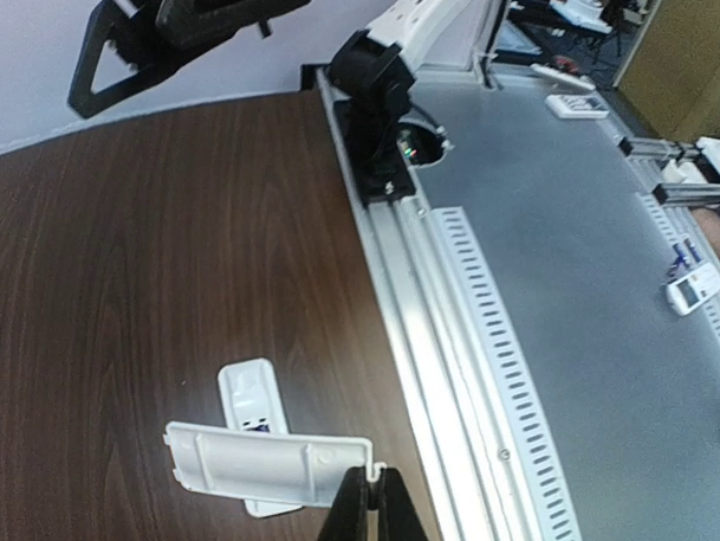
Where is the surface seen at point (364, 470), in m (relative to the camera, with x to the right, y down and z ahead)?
(0.001, 0.049, 0.089)

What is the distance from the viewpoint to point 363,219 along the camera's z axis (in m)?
0.44

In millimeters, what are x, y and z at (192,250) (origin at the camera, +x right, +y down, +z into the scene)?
(-181, -22, 403)

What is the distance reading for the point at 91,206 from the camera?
1.395 feet

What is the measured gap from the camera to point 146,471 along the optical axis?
0.926 ft

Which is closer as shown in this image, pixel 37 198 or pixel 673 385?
pixel 673 385

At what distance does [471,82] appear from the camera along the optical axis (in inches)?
24.63

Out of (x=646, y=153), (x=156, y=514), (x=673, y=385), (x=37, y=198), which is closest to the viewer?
(x=156, y=514)

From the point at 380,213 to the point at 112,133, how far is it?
425 millimetres

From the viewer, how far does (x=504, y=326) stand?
1.270 ft

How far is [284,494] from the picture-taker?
9.4 centimetres

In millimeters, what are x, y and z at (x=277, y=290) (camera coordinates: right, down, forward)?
(-82, 20, 388)

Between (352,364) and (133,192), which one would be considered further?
(133,192)

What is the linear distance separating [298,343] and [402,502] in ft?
0.97

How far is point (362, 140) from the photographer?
1.542ft

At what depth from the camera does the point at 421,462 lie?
312mm

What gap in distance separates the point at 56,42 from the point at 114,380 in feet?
1.71

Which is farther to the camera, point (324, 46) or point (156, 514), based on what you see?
point (324, 46)

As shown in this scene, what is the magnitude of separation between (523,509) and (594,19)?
4.175 ft

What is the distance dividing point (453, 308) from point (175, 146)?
0.42m

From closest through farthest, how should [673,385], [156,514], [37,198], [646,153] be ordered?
[156,514] < [673,385] < [37,198] < [646,153]

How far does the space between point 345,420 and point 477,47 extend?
63.5 cm

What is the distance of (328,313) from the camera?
1.247ft
